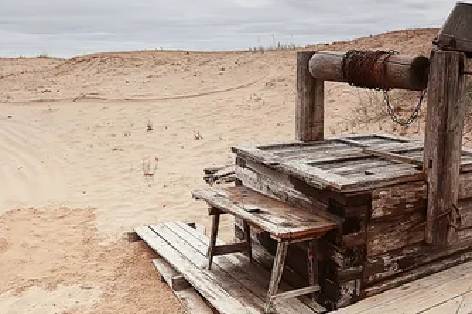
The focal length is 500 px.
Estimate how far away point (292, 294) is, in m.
3.295
